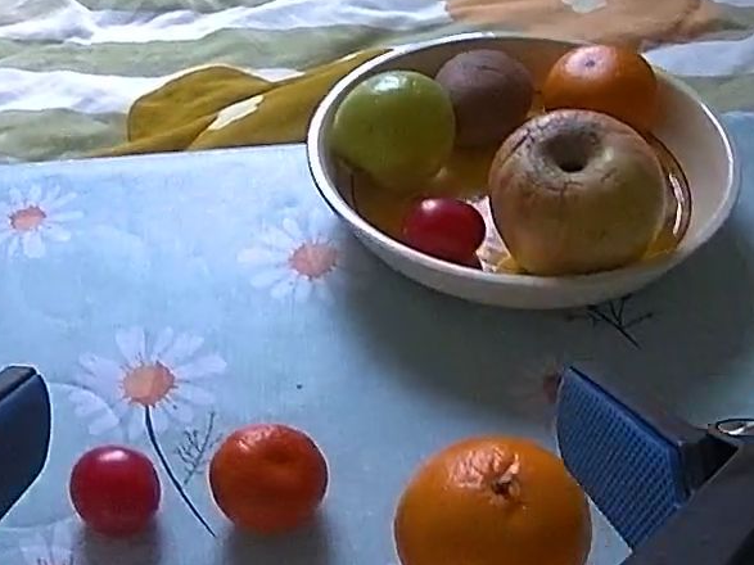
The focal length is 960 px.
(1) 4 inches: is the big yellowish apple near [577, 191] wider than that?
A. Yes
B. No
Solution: B. No
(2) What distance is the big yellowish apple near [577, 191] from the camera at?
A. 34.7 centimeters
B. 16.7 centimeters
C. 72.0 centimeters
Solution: A. 34.7 centimeters
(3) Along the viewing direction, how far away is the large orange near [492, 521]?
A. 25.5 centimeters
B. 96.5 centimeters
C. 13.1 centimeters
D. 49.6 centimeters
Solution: A. 25.5 centimeters
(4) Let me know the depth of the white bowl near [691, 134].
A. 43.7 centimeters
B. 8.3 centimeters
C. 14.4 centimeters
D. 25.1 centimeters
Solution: A. 43.7 centimeters
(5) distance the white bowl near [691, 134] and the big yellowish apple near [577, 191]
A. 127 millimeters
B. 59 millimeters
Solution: A. 127 millimeters
